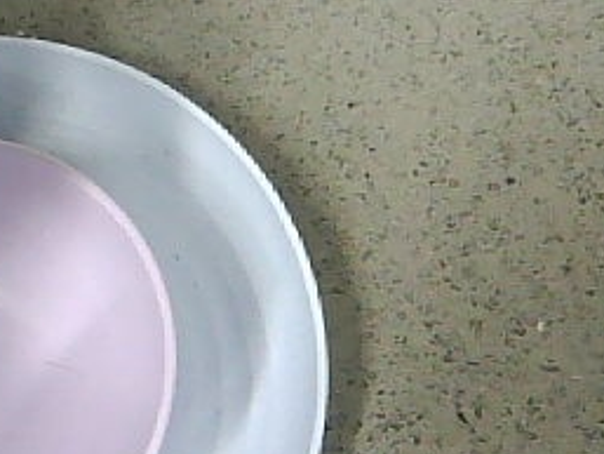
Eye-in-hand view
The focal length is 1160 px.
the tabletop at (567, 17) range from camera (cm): 41.0
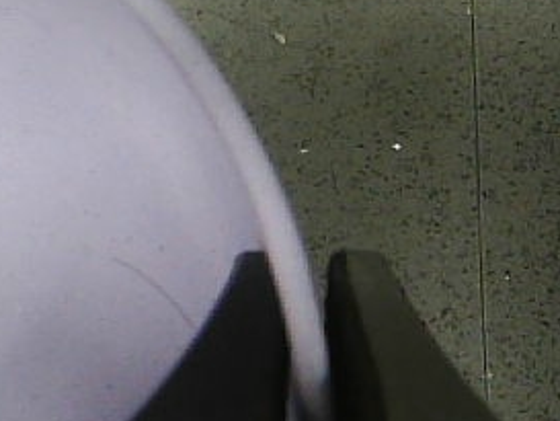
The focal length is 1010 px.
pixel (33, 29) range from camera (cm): 14.5
